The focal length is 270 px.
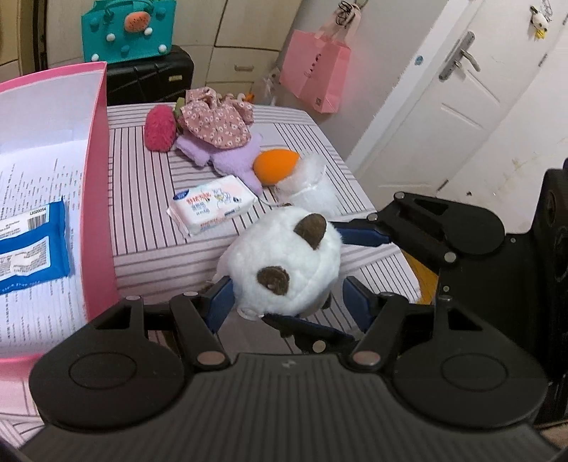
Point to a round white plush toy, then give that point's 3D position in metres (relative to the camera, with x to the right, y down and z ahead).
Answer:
(284,266), at (-0.001, 0.026, 0.143)

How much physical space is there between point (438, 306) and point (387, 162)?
1047mm

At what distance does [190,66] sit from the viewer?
0.75m

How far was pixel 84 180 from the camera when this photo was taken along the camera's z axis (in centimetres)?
12.1

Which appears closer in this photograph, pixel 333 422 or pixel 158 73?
pixel 333 422

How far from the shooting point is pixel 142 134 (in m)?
0.30

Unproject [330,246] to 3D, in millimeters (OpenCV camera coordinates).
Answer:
(27, 17, 158)

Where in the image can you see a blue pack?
(32, 245)

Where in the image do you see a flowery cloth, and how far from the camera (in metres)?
(216, 121), 0.272 metres

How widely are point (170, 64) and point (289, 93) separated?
535 mm

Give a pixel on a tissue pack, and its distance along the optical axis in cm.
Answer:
(213,204), 25.8 cm

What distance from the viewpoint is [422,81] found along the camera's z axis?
69.5 cm

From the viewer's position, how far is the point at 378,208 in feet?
4.57

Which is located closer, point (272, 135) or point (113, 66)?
point (272, 135)

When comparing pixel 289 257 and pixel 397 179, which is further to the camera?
pixel 397 179

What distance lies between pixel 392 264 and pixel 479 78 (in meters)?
0.98

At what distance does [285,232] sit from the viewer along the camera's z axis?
0.494 ft

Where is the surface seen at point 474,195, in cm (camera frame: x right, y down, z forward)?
(118.0, -15.1, 135.3)

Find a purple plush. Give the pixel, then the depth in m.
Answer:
(230, 160), 0.293 m

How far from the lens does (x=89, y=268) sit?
107 mm

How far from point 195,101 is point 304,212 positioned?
201 mm

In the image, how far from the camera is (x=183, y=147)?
0.923 feet

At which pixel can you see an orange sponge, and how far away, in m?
(277, 166), 0.294 m
